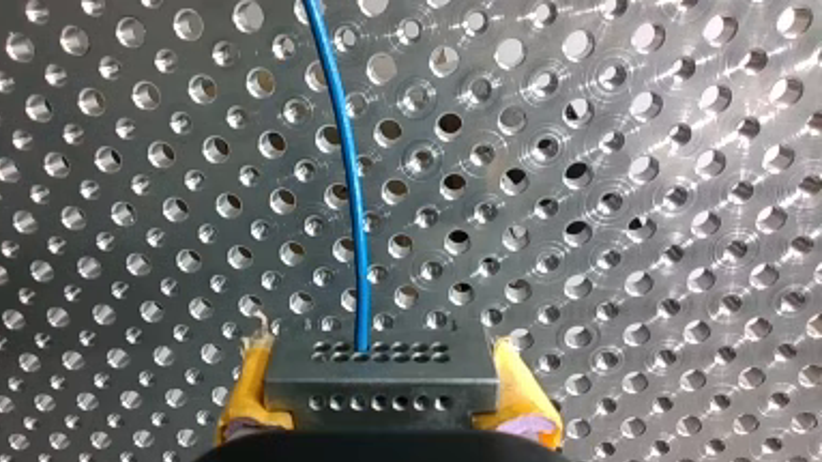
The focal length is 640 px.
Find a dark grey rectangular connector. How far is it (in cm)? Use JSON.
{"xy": [413, 385], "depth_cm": 11.0}
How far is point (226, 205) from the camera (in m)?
0.235
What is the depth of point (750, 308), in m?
0.223
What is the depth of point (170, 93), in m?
0.217
